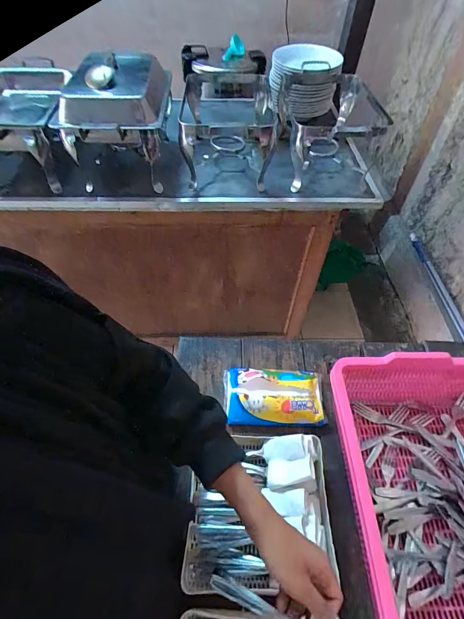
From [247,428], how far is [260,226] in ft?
1.910

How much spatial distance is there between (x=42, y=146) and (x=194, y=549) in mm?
886

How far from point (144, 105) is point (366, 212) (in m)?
1.567

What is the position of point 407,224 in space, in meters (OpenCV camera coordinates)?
(0.914, -0.443, 1.779)

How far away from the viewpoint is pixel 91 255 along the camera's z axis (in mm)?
1058

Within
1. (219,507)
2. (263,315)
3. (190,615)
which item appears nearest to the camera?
(190,615)

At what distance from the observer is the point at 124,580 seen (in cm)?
46.5

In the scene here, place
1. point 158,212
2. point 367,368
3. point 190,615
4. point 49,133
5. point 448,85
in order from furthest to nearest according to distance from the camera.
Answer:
1. point 448,85
2. point 158,212
3. point 49,133
4. point 367,368
5. point 190,615

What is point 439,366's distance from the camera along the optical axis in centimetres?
59.9

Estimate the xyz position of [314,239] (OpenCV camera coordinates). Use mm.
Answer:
(253, -214, 1055)

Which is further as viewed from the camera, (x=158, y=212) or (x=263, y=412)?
(x=158, y=212)

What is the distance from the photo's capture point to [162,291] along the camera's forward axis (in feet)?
3.908

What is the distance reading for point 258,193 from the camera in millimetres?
924

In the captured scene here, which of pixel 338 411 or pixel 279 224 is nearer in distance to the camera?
pixel 338 411

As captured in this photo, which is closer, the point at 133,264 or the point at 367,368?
the point at 367,368

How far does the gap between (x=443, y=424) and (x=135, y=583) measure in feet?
1.860

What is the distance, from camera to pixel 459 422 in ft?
2.058

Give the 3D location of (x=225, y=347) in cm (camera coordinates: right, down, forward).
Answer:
(-1.5, 8.1, 74.1)

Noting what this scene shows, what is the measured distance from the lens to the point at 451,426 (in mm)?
622

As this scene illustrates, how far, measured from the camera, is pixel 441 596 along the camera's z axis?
0.481 m

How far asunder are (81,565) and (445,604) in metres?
0.507

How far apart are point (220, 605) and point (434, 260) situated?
1.655 m

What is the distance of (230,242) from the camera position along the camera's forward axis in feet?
3.443
